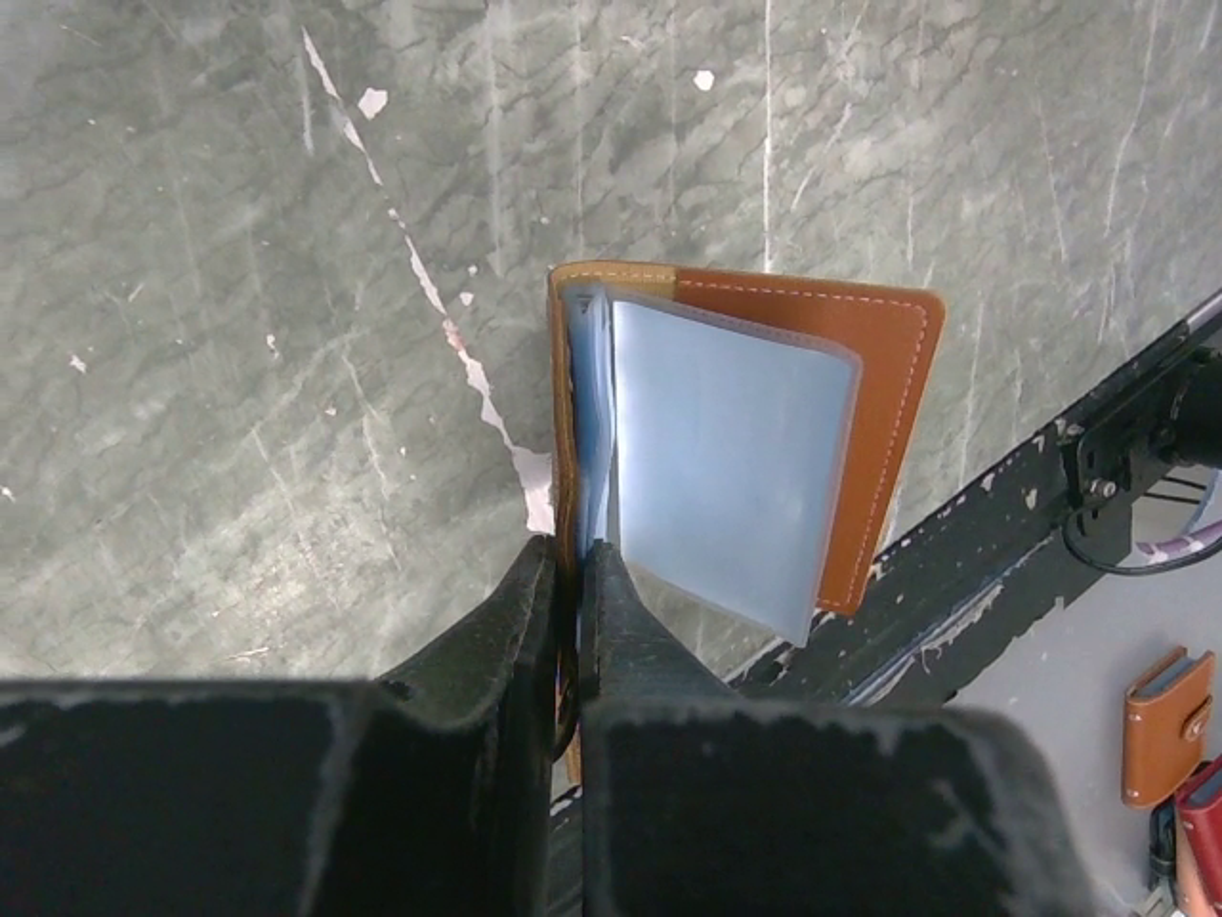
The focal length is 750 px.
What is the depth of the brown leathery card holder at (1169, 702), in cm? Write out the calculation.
True size ≈ 10.7 cm
Opposite edges: (1163, 799), (1170, 652)
Size in pixels = √((1170 − 1163)² + (799 − 652)²) = 147 px
Distance from the camera = focal length × true size / size in pixels = 750 × 10.7 / 147 = 54.6 cm
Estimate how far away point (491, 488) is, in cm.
25.7
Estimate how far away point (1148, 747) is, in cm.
50.9
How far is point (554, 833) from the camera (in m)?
0.057
